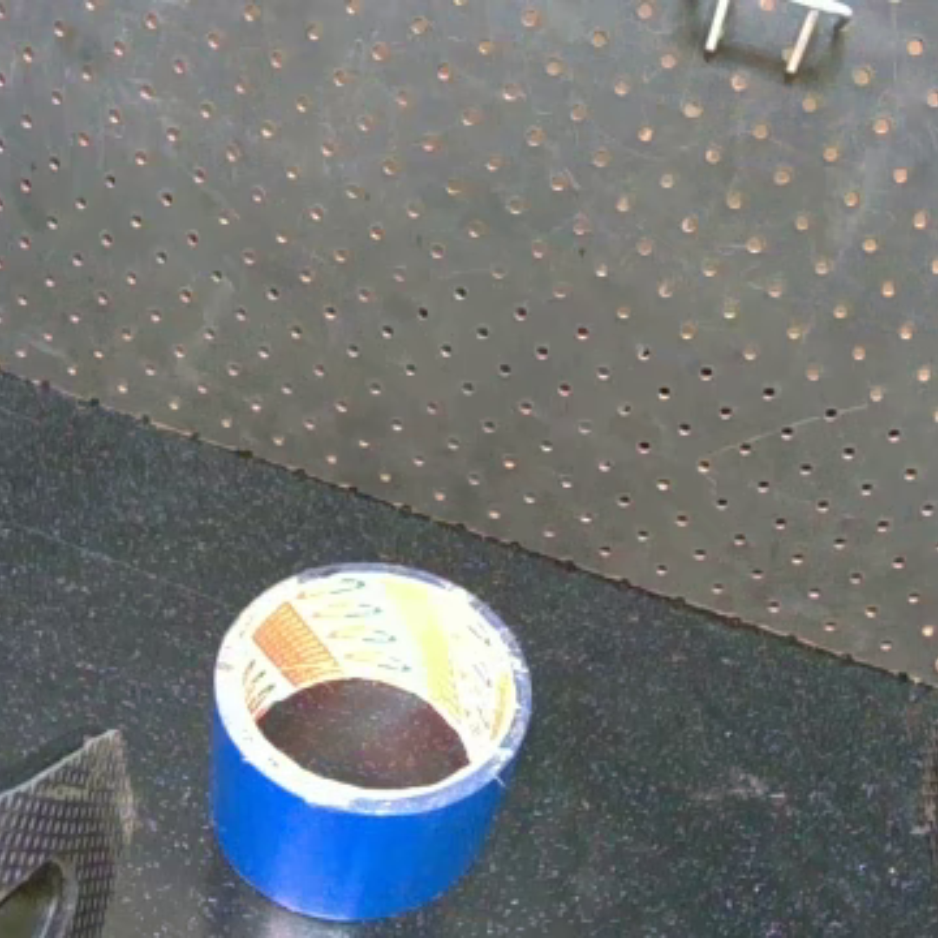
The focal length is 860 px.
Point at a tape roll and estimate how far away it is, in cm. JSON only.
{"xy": [371, 681], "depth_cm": 30.2}
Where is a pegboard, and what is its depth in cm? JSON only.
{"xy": [863, 340], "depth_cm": 31.9}
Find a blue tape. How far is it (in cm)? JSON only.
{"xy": [350, 858], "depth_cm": 21.6}
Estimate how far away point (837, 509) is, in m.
0.348
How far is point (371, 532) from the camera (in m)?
0.369
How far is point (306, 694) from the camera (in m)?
0.290
